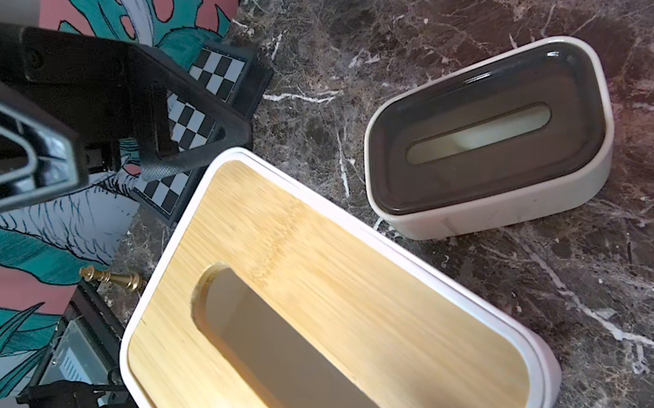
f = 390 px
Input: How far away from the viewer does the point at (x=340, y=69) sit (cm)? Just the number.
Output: 52.6
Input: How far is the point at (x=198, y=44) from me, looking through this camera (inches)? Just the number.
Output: 28.7
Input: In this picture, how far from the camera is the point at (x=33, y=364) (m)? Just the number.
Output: 0.710
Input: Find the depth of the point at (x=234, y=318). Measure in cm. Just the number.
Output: 18.0
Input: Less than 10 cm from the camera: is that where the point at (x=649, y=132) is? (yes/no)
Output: no
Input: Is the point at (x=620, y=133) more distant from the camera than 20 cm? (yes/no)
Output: yes
